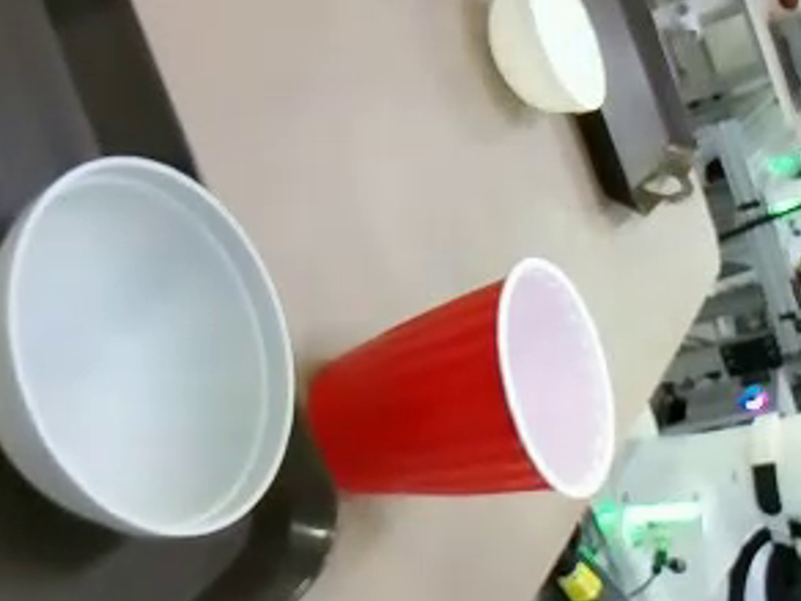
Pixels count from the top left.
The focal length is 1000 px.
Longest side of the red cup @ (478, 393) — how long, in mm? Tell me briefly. Best guess, 127 mm.
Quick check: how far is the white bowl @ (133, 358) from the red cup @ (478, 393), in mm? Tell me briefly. Around 123 mm.
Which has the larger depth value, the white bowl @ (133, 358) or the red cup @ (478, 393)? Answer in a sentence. The red cup is farther.
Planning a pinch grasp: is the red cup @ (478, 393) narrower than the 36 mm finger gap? No
